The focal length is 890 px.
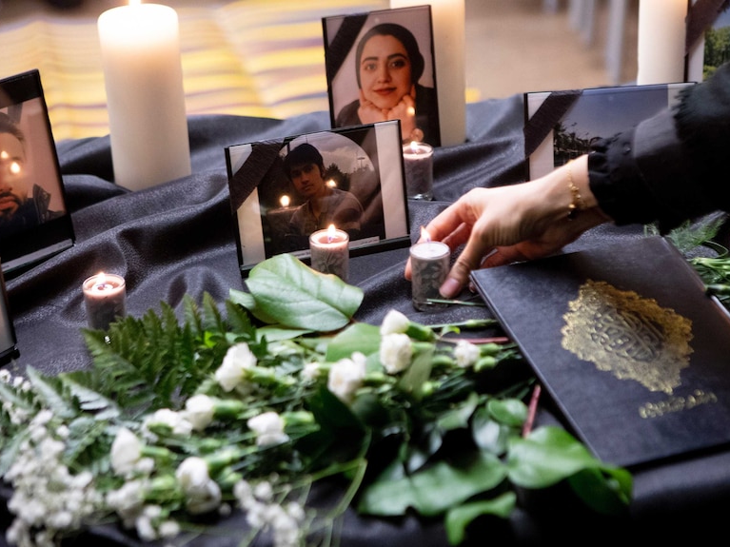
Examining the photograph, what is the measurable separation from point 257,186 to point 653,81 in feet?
2.39

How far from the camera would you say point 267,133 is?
1460 mm

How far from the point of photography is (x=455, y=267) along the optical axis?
3.20ft

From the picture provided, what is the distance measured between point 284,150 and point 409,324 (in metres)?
0.34

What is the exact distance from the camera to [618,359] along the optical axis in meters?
0.79

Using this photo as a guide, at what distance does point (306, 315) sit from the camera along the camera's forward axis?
885 millimetres

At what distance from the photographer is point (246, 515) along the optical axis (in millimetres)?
684

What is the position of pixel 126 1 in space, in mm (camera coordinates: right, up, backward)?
(-694, 791, -2603)

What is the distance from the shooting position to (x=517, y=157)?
133 centimetres

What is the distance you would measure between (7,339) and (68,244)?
24 cm

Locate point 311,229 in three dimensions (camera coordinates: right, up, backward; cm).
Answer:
(-6, 5, -107)

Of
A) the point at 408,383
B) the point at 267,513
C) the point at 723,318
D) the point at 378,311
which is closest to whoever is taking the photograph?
the point at 267,513

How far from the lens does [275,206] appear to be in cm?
105

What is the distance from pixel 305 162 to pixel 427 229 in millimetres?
165

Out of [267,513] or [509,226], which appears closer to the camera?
[267,513]

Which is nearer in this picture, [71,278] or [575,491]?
[575,491]

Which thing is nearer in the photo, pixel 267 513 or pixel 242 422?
pixel 267 513

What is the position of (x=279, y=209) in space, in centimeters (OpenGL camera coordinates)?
(-10, 8, -105)

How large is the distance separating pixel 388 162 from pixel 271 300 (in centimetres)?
28

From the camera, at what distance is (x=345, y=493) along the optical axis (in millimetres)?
700

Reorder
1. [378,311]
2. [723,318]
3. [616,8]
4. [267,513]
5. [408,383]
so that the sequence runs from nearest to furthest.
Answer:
[267,513] < [408,383] < [723,318] < [378,311] < [616,8]

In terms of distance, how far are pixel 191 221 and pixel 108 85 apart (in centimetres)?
25

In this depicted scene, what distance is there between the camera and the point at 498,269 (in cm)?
92
